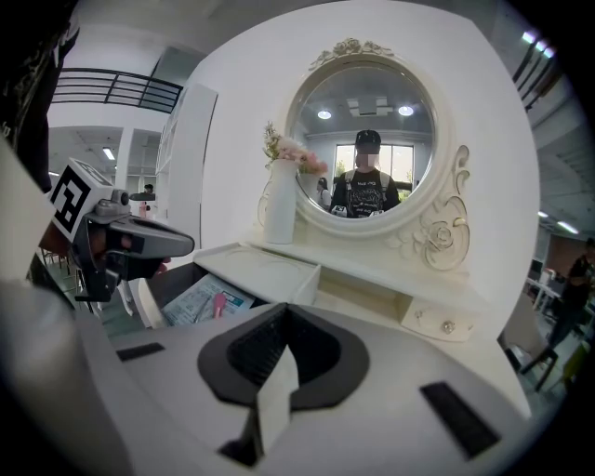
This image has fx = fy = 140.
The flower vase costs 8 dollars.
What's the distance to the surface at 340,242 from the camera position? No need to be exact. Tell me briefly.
About 15 inches from the camera.
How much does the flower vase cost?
The flower vase costs 8 dollars.
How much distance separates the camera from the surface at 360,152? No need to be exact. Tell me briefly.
Close to 14 inches.
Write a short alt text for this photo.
Fisheye view of an ornate white vanity, with a person in a dark cap reflected in its mirror.
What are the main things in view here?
A white dressing table with a round mirror, a vase of flowers, an open drawer and a hand-held gripper are in view.
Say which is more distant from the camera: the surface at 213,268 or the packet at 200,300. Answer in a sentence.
It would be the surface at 213,268.
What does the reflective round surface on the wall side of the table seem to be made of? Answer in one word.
Glass
